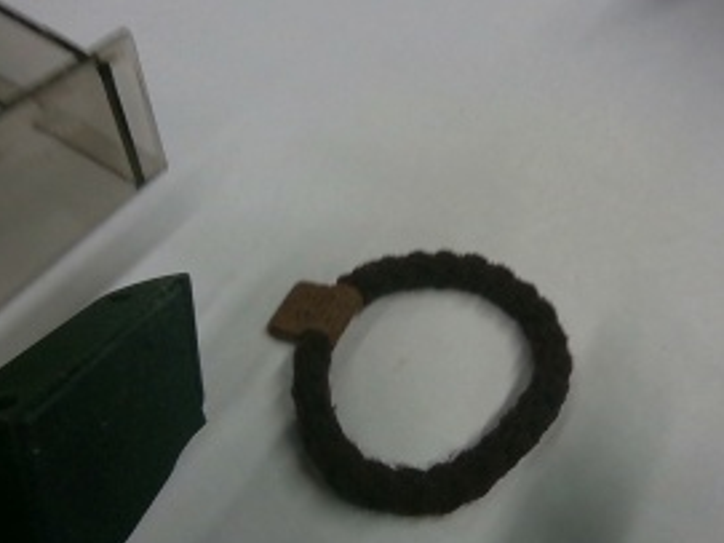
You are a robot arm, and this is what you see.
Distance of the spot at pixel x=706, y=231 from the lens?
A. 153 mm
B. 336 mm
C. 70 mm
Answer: A. 153 mm
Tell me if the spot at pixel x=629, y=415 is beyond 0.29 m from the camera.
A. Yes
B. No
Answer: B. No
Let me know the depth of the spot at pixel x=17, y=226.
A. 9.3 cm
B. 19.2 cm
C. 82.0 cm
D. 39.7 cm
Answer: A. 9.3 cm
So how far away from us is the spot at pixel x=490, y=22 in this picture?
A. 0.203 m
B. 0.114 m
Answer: A. 0.203 m
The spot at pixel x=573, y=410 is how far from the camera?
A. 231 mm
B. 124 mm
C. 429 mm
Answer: B. 124 mm
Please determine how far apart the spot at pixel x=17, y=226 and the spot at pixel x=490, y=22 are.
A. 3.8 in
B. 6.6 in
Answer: B. 6.6 in
